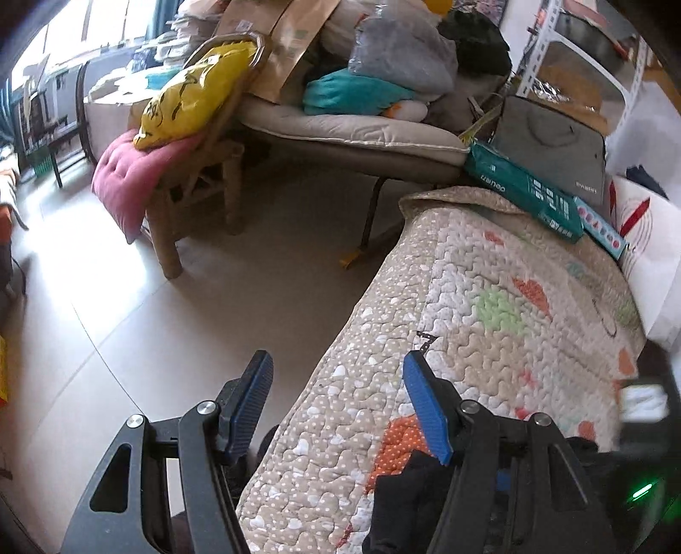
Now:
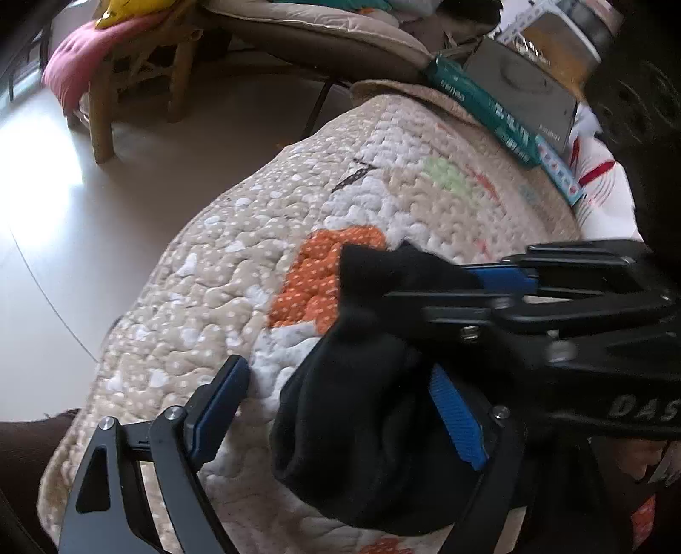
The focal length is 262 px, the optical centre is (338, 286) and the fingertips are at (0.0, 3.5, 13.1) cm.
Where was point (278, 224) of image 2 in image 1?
[365, 418]
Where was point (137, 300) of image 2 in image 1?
[262, 464]
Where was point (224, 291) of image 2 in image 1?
[334, 472]
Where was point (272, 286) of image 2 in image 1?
[366, 468]
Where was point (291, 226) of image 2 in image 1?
[375, 419]
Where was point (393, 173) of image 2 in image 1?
[450, 338]
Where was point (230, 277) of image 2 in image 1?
[337, 462]
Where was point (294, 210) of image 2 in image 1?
[376, 403]
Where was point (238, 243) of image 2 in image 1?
[339, 436]
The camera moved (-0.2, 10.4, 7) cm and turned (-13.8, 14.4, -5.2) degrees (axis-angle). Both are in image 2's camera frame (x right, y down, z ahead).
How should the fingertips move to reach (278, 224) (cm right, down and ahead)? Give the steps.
In image 1: (365, 418)
Lens distortion: too large to triangulate
Depth by eye ≈ 16.6 cm
Right of the camera ≈ -4.0 cm
Down from the camera ≈ -4.1 cm
From the fingertips = (right, down, depth) − fingertips = (-4.0, -4.1, 16.6) − (0.0, 3.5, 13.1) = (-4.0, -7.6, 3.5) cm
Between the fingers? no
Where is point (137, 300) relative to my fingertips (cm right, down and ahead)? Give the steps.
In image 1: (262, 464)
Lens distortion: too large to triangulate
Depth by eye ≈ 14.4 cm
Right of the camera ≈ -14.1 cm
Down from the camera ≈ 1.0 cm
From the fingertips = (right, down, depth) − fingertips = (-14.1, 1.0, 14.4) − (0.0, 3.5, 13.1) = (-14.1, -2.5, 1.3) cm
Between the fingers? no
